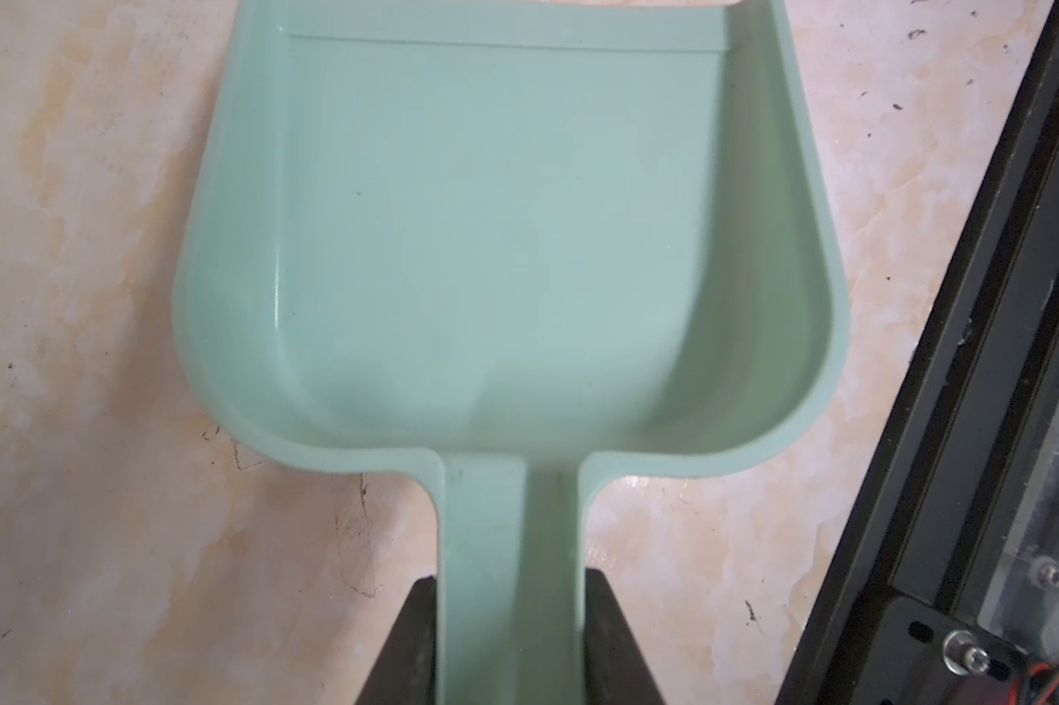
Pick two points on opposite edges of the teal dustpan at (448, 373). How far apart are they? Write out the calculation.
Real span ≈ 12.2 cm
Opposite edges: (182, 364), (833, 388)
Apparent span = √((833 - 182)² + (388 - 364)²) = 651 px
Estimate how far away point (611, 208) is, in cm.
12.8
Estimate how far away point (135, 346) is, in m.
0.177
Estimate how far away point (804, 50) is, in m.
0.200
